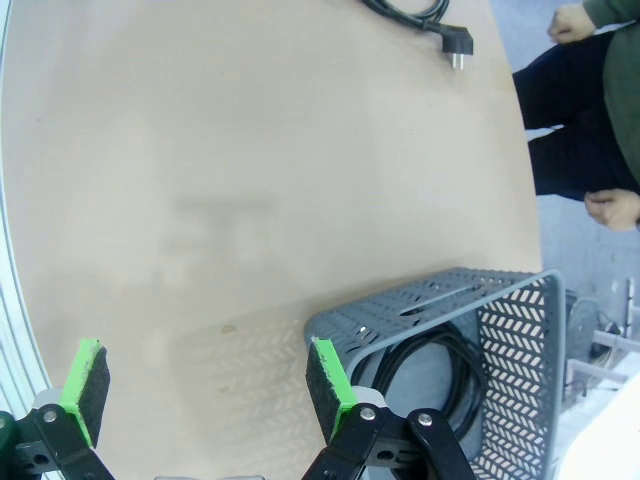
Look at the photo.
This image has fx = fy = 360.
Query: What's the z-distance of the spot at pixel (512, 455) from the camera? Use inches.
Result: 13.9 inches
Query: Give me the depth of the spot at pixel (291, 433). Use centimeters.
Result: 33.5 centimeters
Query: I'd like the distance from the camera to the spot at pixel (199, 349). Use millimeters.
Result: 305 millimeters
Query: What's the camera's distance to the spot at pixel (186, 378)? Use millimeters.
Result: 303 millimeters
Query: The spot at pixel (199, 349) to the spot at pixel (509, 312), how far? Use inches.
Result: 12.2 inches
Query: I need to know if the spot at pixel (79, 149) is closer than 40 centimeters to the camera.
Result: yep
